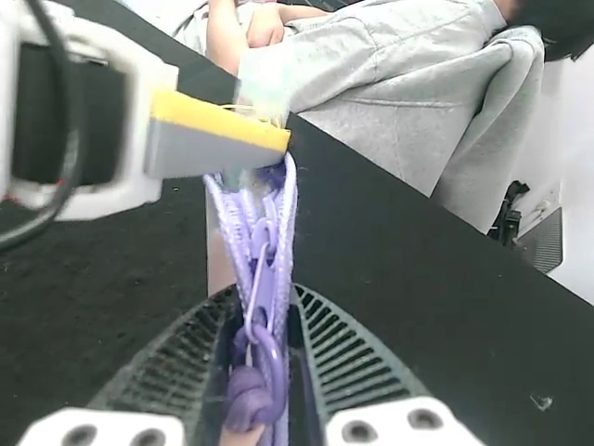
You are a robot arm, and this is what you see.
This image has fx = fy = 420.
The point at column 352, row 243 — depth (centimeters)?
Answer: approx. 40.9 cm
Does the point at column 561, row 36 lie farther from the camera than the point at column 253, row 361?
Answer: yes
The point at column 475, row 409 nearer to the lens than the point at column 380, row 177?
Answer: yes
